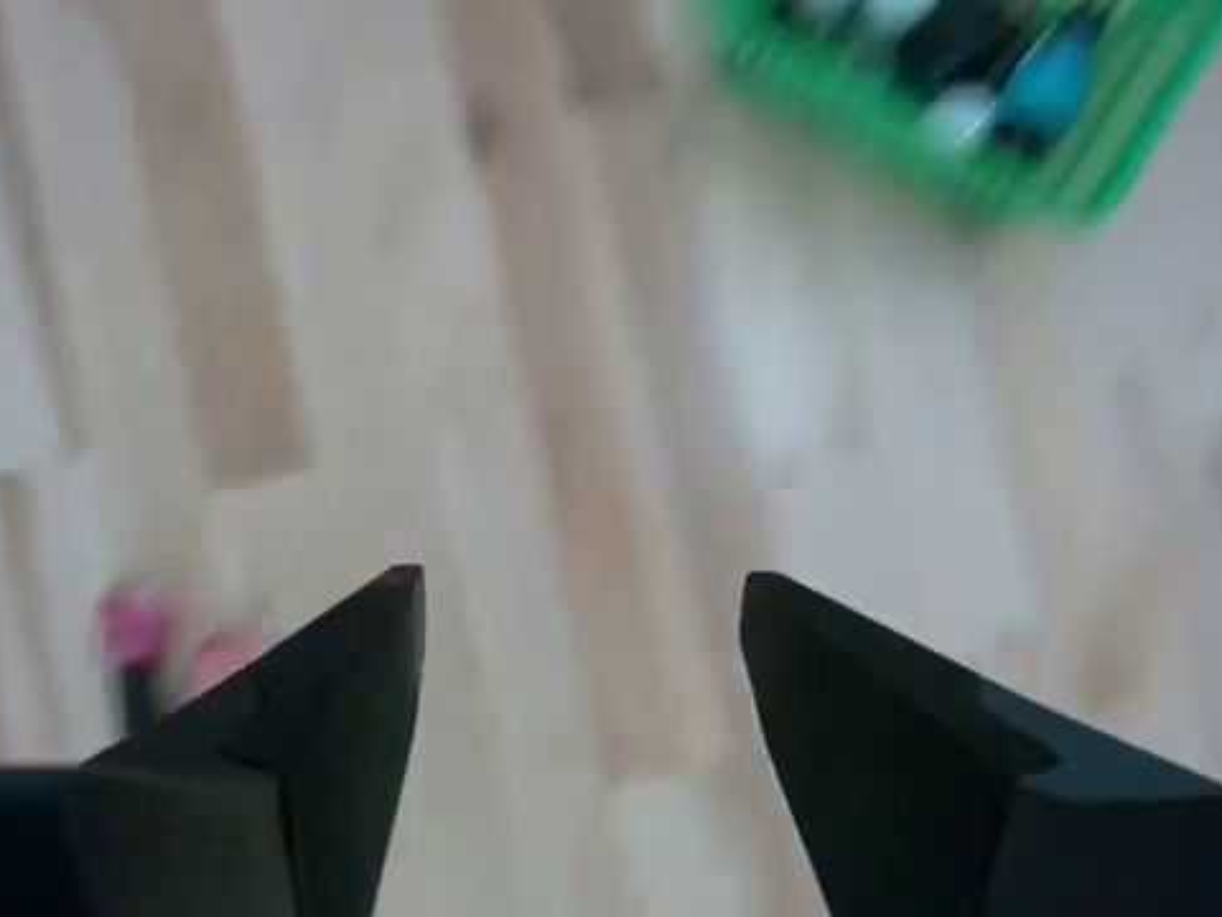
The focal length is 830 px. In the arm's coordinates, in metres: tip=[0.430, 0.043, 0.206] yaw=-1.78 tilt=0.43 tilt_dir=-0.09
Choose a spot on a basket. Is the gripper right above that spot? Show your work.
Basket: at (793, 67)
Going straight down, the gripper lands at: (561, 545)
Offset right in the picture ~ 0.084 m
Offset up in the picture ~ 0.176 m
Picture right, in the arm's axes = (cos(yaw), sin(yaw)) = (cos(-1.78), sin(-1.78)) = (-0.208, -0.978)
Picture up, in the arm's axes = (-sin(yaw), cos(yaw)) = (0.978, -0.208)
Move = offset right * picture right + offset up * picture up = 0.084 * (-0.208, -0.978) + 0.176 * (0.978, -0.208) = (0.155, -0.119) m
New position = tip + move = (0.430, 0.043) + (0.155, -0.119) = (0.585, -0.076) m
Length of the move = sqrt(0.155**2 + (-0.119)**2) = 0.195 m
Lined up (within 0.02 m)? 0.195 >= 0.02, so no
